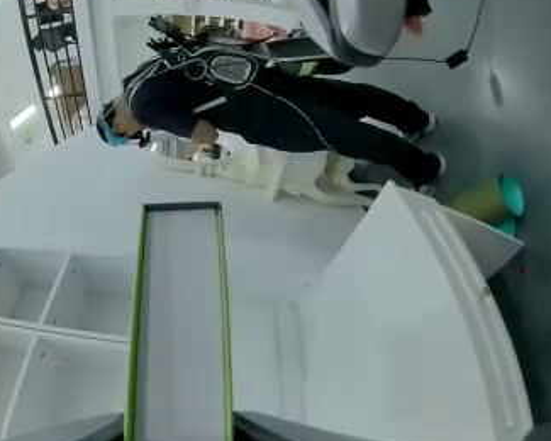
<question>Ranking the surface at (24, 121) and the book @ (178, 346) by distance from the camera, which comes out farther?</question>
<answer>surface at (24, 121)</answer>
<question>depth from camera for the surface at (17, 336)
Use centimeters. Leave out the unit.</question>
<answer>39.3</answer>
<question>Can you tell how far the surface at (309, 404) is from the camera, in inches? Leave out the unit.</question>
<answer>28.2</answer>
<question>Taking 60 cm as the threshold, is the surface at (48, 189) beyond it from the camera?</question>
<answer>Yep.</answer>
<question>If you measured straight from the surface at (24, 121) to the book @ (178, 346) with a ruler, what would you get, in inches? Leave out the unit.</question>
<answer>238.5</answer>
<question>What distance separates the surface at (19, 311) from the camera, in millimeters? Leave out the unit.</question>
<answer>584</answer>
